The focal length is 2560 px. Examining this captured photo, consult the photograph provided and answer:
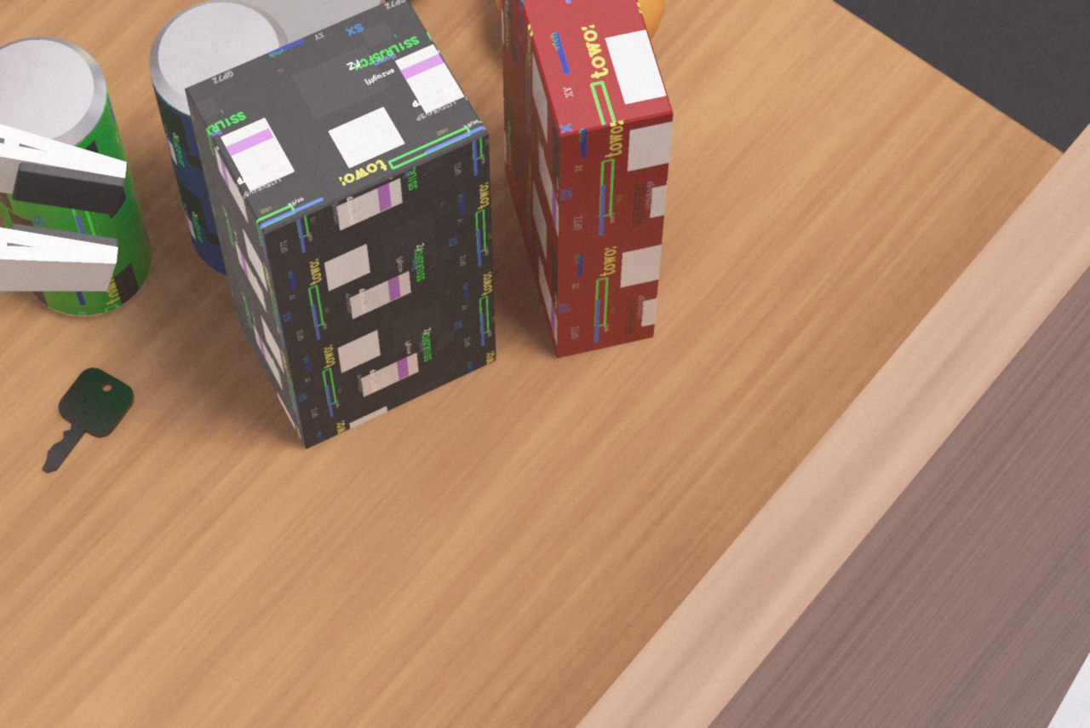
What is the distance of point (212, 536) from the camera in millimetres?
1013

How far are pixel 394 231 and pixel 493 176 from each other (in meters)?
0.178

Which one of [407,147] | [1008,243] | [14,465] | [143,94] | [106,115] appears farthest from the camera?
[143,94]

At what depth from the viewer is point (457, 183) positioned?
0.907 meters

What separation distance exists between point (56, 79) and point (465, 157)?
16.6 centimetres

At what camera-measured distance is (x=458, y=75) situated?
110.8cm

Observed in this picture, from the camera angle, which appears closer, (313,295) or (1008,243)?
(1008,243)

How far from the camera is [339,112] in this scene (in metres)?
0.891

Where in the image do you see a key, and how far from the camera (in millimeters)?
[89, 412], 1033 millimeters

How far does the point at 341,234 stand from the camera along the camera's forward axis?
89.7 cm

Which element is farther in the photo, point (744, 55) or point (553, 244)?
point (744, 55)

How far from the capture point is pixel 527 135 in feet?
3.219

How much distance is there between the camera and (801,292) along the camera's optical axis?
1061 millimetres

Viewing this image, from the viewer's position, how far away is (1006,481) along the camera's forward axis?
0.661 m

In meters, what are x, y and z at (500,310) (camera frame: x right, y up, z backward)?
(-0.018, 0.022, -1.057)

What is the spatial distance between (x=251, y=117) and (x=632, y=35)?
0.452ft

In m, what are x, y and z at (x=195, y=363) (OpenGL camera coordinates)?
(-0.143, 0.000, -1.046)

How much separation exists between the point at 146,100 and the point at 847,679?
0.558 metres
